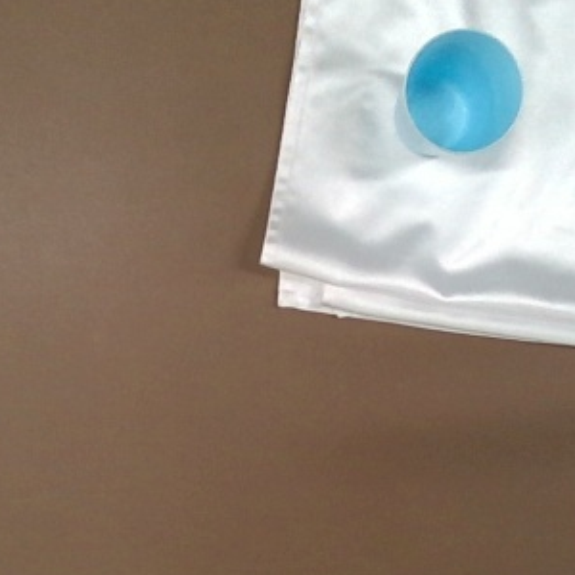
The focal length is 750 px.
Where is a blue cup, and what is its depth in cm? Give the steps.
Pixel: (460, 98)
Edges: (462, 29), (462, 152)
Size in pixels = 152 - 29 = 123 px
Actual size ≈ 8.0 cm
Depth = focal length × actual size / size in pixels = 750 × 8.0 / 123 = 48.8 cm
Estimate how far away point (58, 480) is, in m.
0.58
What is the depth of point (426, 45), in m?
0.51
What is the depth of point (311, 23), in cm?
53.6
